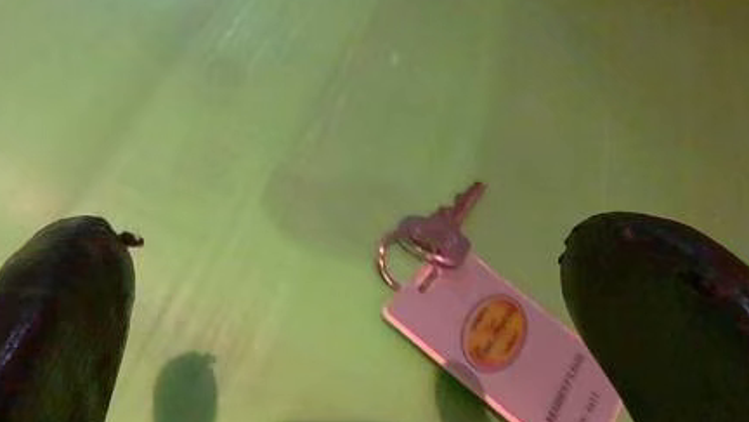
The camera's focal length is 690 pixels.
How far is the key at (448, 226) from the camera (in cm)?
27.1
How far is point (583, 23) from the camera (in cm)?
37.4
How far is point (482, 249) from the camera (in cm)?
26.0
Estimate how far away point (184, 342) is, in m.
0.21
